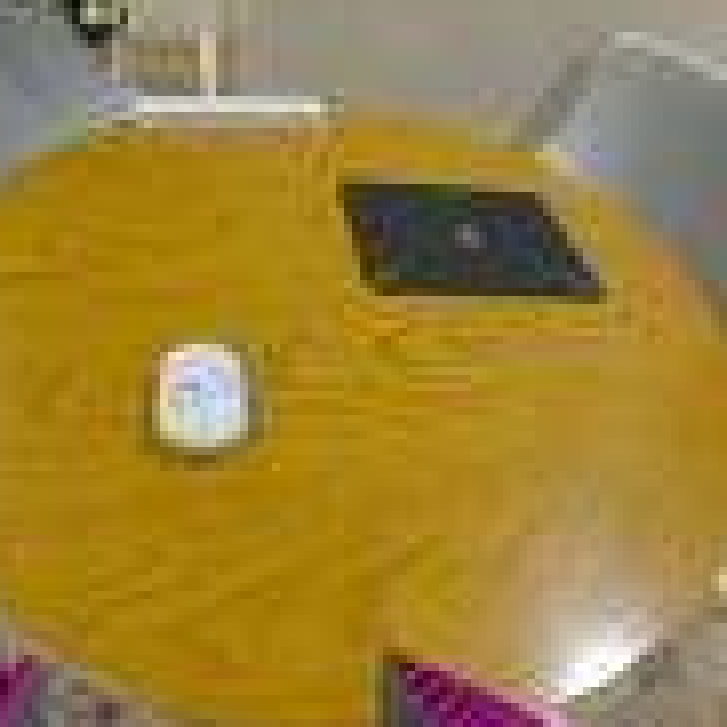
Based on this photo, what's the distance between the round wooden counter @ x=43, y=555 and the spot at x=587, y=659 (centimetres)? Approximately 34 cm.
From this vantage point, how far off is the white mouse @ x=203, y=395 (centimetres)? Approximately 46 cm.
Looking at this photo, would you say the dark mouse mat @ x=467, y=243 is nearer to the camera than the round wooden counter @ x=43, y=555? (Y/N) N.
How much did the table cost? Can't tell from the photo.
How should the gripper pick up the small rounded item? Grip its sides gently.
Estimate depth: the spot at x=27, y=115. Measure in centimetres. Approximately 123 cm.
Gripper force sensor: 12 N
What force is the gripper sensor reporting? The gripper force sensor reads 12 N.
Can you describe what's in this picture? A round wooden table holds a white rounded object, a flat black item with green markings and a long white object, with grey chairs around it.
